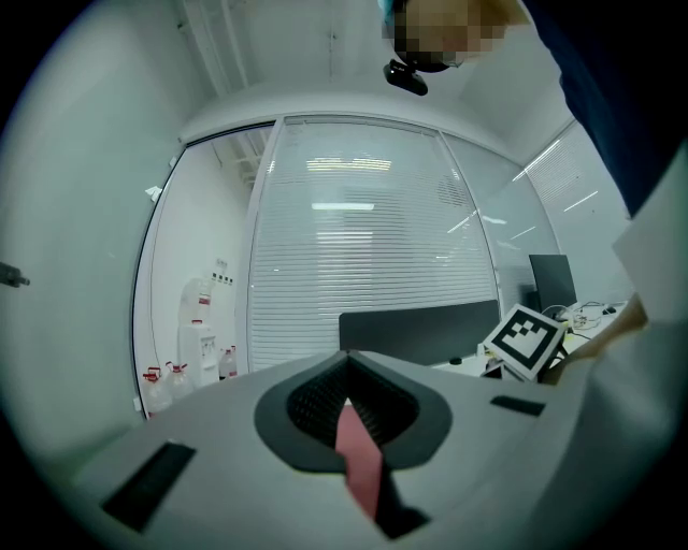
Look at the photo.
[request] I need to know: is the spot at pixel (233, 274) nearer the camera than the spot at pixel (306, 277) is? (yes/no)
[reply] no
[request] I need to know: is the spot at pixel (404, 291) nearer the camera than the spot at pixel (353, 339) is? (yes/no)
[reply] no
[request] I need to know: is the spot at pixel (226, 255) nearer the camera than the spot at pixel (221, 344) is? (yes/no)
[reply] no
